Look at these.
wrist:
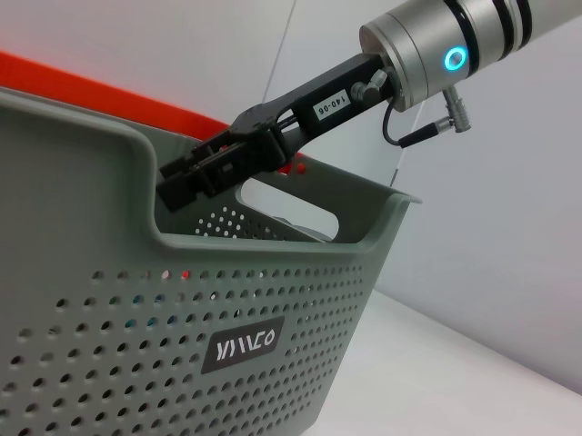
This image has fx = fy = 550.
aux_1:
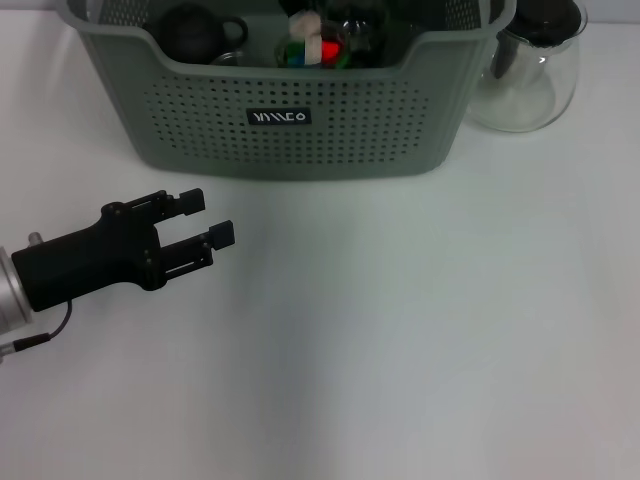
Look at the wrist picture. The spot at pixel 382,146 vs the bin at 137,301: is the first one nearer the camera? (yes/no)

no

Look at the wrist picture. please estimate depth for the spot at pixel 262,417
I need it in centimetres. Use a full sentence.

Relative to the camera, the spot at pixel 262,417 sits at a depth of 32.5 centimeters.

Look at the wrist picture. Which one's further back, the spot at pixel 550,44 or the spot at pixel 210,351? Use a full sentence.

In terms of distance to the camera, between the spot at pixel 550,44 and the spot at pixel 210,351 the larger belongs to the spot at pixel 550,44.

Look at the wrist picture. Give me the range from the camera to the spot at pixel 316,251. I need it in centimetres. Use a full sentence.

The camera is separated from the spot at pixel 316,251 by 28.7 centimeters.

